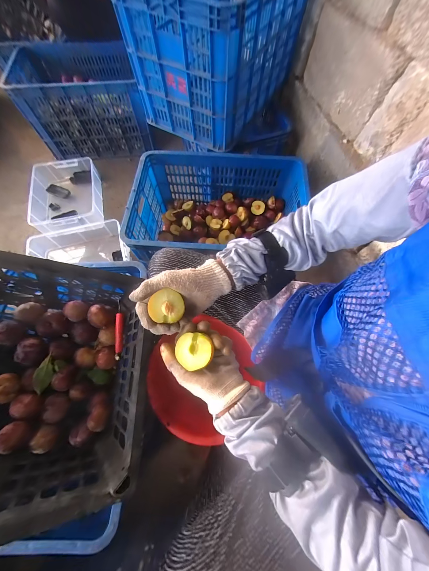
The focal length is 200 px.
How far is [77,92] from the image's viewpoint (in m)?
0.827

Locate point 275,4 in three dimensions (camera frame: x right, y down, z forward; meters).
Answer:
(0.156, -0.718, 0.506)

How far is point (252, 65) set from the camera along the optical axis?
566 millimetres

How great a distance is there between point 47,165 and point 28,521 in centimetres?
122.1

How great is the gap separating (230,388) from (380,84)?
79.3cm

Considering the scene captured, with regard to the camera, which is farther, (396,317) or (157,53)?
(157,53)

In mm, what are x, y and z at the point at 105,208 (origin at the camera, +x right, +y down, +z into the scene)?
(-523, -369, 956)

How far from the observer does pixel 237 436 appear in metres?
0.225

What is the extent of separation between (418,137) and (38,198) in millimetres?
1328

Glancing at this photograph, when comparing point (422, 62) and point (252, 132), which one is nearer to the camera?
point (422, 62)

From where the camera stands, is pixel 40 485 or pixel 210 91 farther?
pixel 210 91

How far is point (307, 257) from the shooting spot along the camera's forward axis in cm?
31.2

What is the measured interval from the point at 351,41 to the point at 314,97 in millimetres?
184

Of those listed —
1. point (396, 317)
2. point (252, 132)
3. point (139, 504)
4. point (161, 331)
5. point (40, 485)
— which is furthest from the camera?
point (252, 132)

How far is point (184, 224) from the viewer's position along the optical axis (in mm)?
785

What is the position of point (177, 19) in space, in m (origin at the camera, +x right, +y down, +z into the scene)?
(-0.084, -0.608, 0.454)

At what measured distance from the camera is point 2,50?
0.939m

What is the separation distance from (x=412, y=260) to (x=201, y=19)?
0.650m

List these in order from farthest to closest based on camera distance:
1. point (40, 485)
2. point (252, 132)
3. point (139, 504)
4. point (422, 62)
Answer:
point (252, 132), point (139, 504), point (422, 62), point (40, 485)

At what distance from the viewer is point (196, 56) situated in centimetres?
49.2

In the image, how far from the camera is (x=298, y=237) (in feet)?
0.972

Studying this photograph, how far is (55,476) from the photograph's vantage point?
328 mm

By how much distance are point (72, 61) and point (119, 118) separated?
15.47 inches
